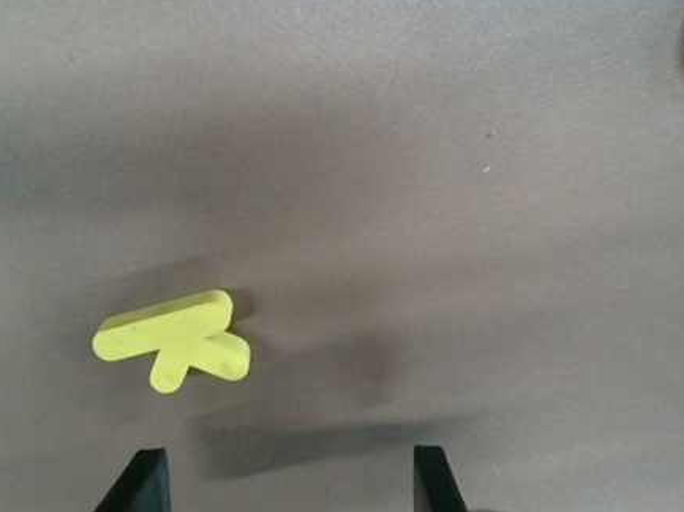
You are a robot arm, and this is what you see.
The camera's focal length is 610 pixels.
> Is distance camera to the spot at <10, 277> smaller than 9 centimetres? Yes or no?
no
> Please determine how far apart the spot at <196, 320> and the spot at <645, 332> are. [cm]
11.5 centimetres
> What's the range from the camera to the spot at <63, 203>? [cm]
13.9 centimetres
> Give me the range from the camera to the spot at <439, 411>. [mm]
165 millimetres
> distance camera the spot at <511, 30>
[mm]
132 millimetres
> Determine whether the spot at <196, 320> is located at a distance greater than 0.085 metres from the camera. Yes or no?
yes
